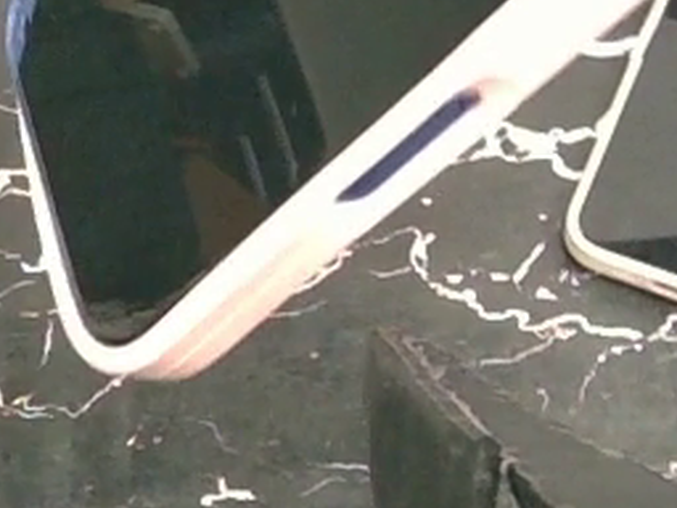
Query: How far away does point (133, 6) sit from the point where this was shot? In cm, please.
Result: around 14.8 centimetres
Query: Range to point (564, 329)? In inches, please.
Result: around 15.1 inches
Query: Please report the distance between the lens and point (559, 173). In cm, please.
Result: around 41.4 centimetres
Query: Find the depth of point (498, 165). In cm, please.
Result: around 41.7 centimetres
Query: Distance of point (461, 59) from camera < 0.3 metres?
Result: yes
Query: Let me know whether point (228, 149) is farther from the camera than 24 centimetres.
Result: no
